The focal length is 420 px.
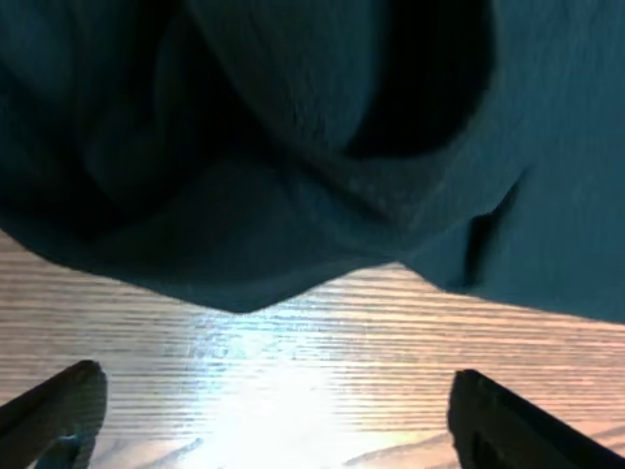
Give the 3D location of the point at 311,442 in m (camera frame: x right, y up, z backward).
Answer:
(-0.001, -0.095, -0.193)

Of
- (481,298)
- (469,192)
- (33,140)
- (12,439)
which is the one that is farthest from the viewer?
(481,298)

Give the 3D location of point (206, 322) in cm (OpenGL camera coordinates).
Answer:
(-4.2, -3.4, -16.3)

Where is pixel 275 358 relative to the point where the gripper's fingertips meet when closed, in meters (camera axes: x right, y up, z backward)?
(-0.007, -0.018, -0.080)

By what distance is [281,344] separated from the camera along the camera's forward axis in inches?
6.82

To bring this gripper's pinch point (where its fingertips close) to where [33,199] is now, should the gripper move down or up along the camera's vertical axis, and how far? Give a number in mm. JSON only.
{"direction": "up", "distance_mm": 45}

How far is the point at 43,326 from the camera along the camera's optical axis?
0.149 m

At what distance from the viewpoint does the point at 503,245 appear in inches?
6.84

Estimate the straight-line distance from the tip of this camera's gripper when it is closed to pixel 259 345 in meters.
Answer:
0.078

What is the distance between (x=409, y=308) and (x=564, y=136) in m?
0.088

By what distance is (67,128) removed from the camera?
12.5 cm

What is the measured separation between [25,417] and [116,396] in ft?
0.368

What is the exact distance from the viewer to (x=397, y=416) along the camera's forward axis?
7.84 inches

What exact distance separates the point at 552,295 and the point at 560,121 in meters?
0.075

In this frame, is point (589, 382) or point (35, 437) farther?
point (589, 382)

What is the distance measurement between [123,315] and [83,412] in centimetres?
7.5

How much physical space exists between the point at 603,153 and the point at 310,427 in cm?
16.6

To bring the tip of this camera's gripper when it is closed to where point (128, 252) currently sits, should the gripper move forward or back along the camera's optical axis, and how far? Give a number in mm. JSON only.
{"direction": "forward", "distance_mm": 32}

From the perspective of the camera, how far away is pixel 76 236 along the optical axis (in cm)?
12.7

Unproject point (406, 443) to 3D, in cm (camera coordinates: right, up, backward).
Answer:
(4.5, -10.0, -20.6)

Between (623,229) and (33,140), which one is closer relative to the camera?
(33,140)

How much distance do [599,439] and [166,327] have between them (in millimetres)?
233

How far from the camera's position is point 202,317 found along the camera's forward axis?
6.35 inches

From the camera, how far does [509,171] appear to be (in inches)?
6.38

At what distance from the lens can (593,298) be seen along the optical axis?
0.198m

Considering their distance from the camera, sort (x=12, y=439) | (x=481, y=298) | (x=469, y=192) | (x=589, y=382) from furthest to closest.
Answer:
(x=589, y=382)
(x=481, y=298)
(x=469, y=192)
(x=12, y=439)

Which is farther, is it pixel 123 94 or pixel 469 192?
pixel 469 192
